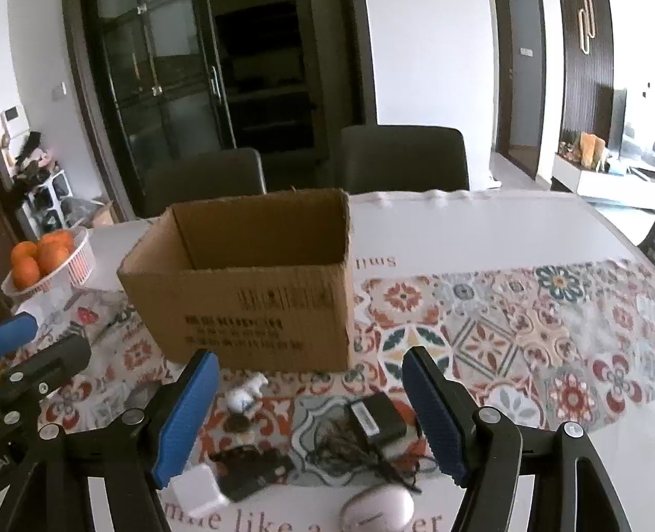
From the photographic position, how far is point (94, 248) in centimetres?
64.2

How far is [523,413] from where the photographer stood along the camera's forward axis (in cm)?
26.3

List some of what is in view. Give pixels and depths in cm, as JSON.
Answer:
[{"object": "white mouse", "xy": [376, 512], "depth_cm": 19.0}, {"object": "open cardboard box", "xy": [248, 296], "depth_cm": 26.8}, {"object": "small white figurine", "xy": [246, 396], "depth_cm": 29.9}, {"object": "white cube charger", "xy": [199, 489], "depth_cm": 20.8}]

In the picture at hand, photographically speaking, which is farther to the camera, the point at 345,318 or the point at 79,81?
the point at 79,81

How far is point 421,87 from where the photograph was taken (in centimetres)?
124.7

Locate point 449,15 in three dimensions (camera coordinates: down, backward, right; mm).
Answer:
(-1127, -1016, 570)

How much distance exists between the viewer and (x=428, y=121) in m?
1.35

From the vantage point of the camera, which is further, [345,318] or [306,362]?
[306,362]

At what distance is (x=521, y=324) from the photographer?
359mm

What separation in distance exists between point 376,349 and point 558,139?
280.2 centimetres

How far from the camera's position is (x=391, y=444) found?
0.26 metres

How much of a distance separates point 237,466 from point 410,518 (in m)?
0.16

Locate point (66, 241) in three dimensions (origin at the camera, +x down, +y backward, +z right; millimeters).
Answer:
(-60, -548, -602)

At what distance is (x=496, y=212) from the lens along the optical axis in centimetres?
59.7

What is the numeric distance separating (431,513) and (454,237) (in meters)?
0.45

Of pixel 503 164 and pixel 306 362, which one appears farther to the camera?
pixel 503 164

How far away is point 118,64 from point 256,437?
190.3cm

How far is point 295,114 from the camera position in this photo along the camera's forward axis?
1.58 meters
